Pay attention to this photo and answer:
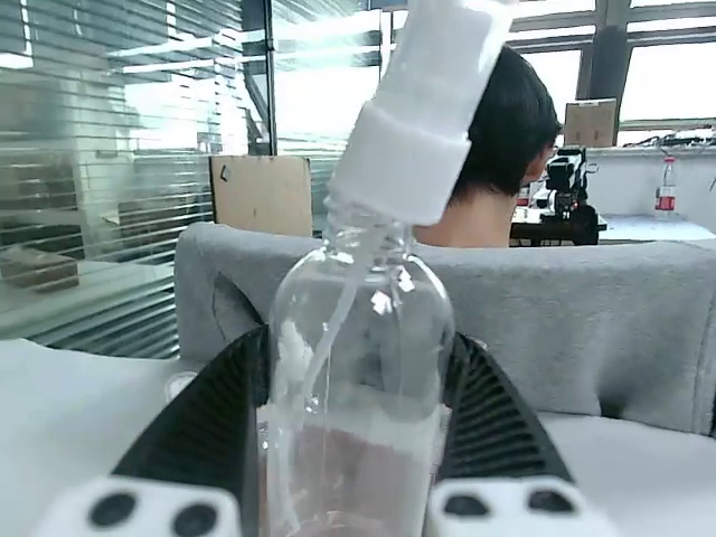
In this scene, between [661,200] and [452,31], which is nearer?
[452,31]

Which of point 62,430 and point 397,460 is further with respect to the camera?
point 62,430

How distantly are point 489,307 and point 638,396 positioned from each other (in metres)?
0.153

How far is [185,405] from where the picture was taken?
0.091 m

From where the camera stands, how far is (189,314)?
516mm

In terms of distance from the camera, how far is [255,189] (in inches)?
46.11

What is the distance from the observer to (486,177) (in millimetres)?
484

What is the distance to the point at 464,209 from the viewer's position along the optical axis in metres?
0.484

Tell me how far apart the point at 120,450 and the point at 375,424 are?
398 millimetres

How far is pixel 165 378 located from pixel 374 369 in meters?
0.525

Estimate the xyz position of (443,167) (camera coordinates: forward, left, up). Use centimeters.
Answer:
(9.9, -1.5, 2.0)

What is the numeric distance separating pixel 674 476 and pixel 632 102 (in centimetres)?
223.5

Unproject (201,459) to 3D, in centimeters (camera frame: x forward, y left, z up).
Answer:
(8.0, 2.6, -3.0)

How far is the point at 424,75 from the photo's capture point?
0.305 feet

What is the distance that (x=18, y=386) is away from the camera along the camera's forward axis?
0.555 m

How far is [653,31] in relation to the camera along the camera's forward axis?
2.138 m

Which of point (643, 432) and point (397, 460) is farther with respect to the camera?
point (643, 432)

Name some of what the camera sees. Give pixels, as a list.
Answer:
- clear bottle (358, 370)
